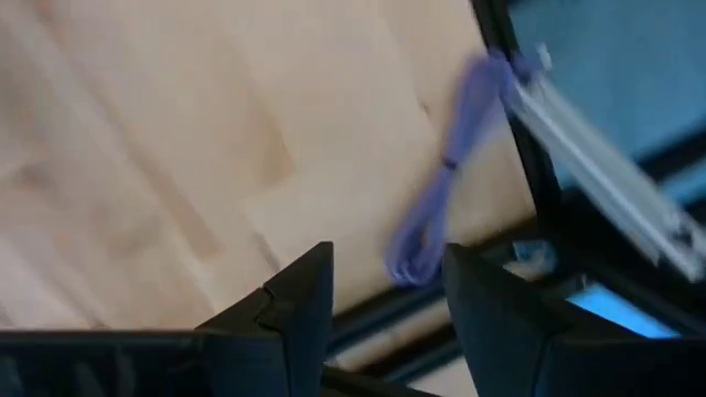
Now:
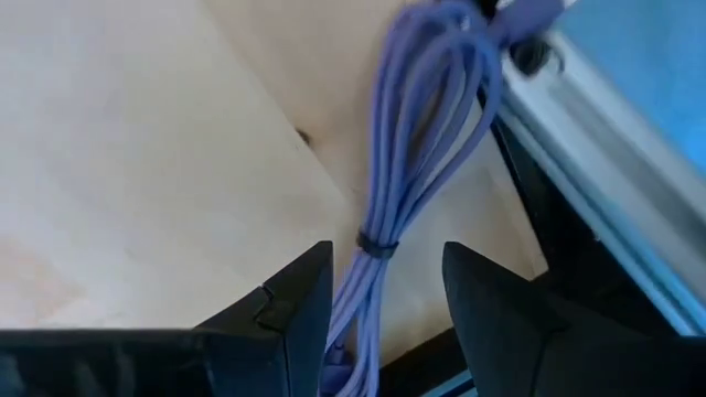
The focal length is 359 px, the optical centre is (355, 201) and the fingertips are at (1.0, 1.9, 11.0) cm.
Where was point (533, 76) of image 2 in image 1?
[533, 94]
